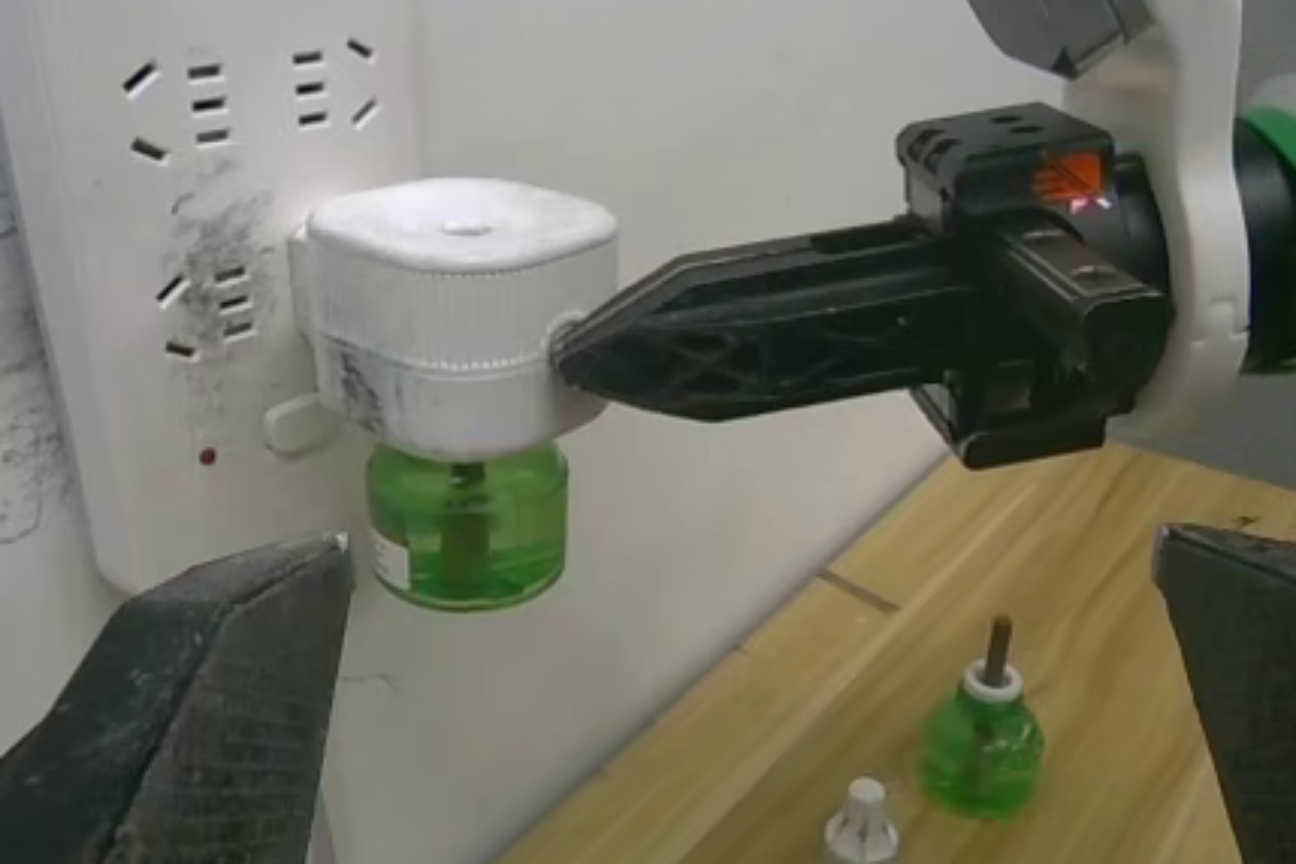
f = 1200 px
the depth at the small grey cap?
Its depth is about 39 centimetres.

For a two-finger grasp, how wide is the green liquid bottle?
I'd say 4 centimetres.

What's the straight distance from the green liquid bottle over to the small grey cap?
That's roughly 23 centimetres.

